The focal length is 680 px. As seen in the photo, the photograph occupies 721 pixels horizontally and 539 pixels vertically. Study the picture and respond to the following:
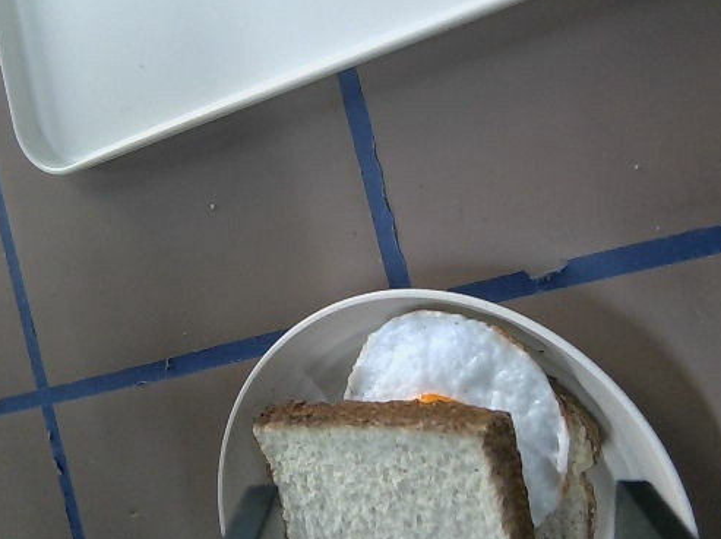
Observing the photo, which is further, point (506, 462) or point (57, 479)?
point (57, 479)

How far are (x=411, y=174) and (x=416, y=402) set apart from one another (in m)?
0.094

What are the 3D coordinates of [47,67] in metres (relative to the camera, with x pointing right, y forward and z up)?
(-0.170, 0.377, 0.110)

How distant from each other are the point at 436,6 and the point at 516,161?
70mm

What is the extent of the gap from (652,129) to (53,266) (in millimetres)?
321

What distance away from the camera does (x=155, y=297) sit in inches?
14.04

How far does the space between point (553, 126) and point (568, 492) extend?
0.448 ft

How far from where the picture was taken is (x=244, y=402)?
0.978ft

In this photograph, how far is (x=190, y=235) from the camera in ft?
1.121

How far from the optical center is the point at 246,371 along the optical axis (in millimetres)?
334

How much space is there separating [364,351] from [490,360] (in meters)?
0.052

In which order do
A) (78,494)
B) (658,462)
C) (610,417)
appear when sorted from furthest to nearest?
(78,494)
(610,417)
(658,462)

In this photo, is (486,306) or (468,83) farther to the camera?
(468,83)

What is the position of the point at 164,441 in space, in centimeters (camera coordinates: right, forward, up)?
(-10.3, 36.4, -9.1)

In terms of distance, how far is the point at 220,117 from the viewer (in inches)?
12.79

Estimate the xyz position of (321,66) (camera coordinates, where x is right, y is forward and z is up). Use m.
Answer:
(-0.017, 0.291, 0.087)

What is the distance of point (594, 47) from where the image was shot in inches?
9.54

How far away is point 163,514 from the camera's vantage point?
1.212ft

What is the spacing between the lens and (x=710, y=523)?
0.240 m

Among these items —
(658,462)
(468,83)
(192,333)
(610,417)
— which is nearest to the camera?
(658,462)

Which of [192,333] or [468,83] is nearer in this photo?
[468,83]

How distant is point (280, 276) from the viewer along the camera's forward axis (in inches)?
12.56
